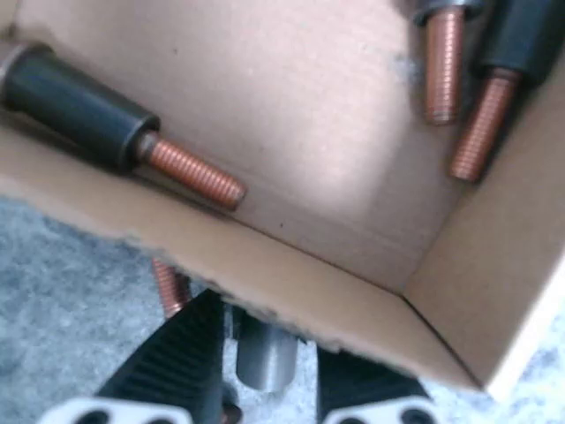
[request] Measure the straight-line distance from the point at (335, 409) to the point at (96, 279). In inches, please.
[reply] They're about 3.9 inches apart.
[request] Between the point at (263, 336) and the point at (335, 409), which is at greater depth?
[reply] It would be the point at (263, 336).
[request] Quick one: depth of the point at (140, 170)? In inches, please.
[reply] 5.3 inches from the camera.
[request] How far away from the viewer does the point at (528, 26) sit? In inches, please.
[reply] That's 4.2 inches.
[request] Of the point at (96, 279) and the point at (200, 301), which is a longer way from the camera?
[reply] I'd go with the point at (96, 279).
